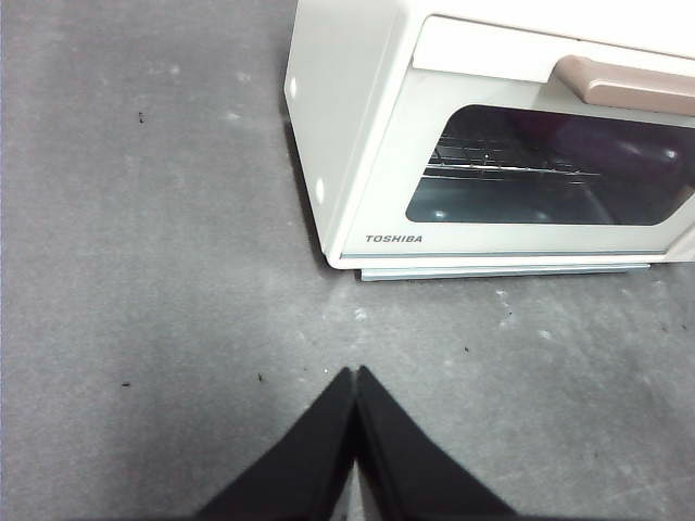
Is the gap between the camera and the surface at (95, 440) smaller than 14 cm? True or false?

false

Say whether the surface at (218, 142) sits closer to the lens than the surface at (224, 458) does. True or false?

false

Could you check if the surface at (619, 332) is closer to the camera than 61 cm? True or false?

true

